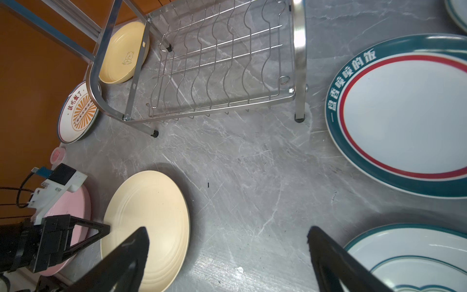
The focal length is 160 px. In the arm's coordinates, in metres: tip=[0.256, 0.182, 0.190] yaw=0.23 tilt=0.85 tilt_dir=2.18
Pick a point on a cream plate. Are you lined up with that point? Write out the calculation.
Cream plate: pixel (148, 203)
Where the gripper would land, going straight down: (271, 211)
Offset right in the image ≈ -0.242 m
Offset up in the image ≈ 0.009 m
Image right, in the arm's axes = (cos(yaw), sin(yaw)) = (cos(0.23), sin(0.23)) = (0.974, 0.228)
Image up, in the arm's axes = (-sin(yaw), cos(yaw)) = (-0.228, 0.974)
Move = offset right × image right + offset up × image up = -0.242 × (0.974, 0.228) + 0.009 × (-0.228, 0.974) = (-0.238, -0.046) m
Target = tip + move = (0.256, 0.182) + (-0.238, -0.046) = (0.018, 0.136) m
Length of the move = √((-0.238)² + (-0.046)²) = 0.242 m
Lined up (within 0.02 m)? 0.242 ≥ 0.02, so no
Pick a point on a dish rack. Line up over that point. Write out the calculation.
Dish rack: pixel (229, 49)
Where the gripper would land, going straight down: (271, 211)
Offset right in the image ≈ -0.066 m
Offset up in the image ≈ 0.315 m
Image right, in the arm's axes = (cos(yaw), sin(yaw)) = (cos(0.23), sin(0.23)) = (0.974, 0.228)
Image up, in the arm's axes = (-sin(yaw), cos(yaw)) = (-0.228, 0.974)
Move = offset right × image right + offset up × image up = -0.066 × (0.974, 0.228) + 0.315 × (-0.228, 0.974) = (-0.136, 0.292) m
Target = tip + move = (0.256, 0.182) + (-0.136, 0.292) = (0.120, 0.474) m
Length of the move = √((-0.136)² + 0.292²) = 0.322 m
Lined up before the move (within 0.02 m)? 0.322 ≥ 0.02, so no
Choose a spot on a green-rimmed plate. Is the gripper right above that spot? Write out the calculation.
Green-rimmed plate: pixel (396, 99)
Where the gripper would land, going straight down: (271, 211)
Offset right in the image ≈ 0.181 m
Offset up in the image ≈ 0.138 m
Image right, in the arm's axes = (cos(yaw), sin(yaw)) = (cos(0.23), sin(0.23)) = (0.974, 0.228)
Image up, in the arm's axes = (-sin(yaw), cos(yaw)) = (-0.228, 0.974)
Move = offset right × image right + offset up × image up = 0.181 × (0.974, 0.228) + 0.138 × (-0.228, 0.974) = (0.145, 0.176) m
Target = tip + move = (0.256, 0.182) + (0.145, 0.176) = (0.401, 0.358) m
Length of the move = √(0.145² + 0.176²) = 0.228 m
Lined up (within 0.02 m)? 0.228 ≥ 0.02, so no
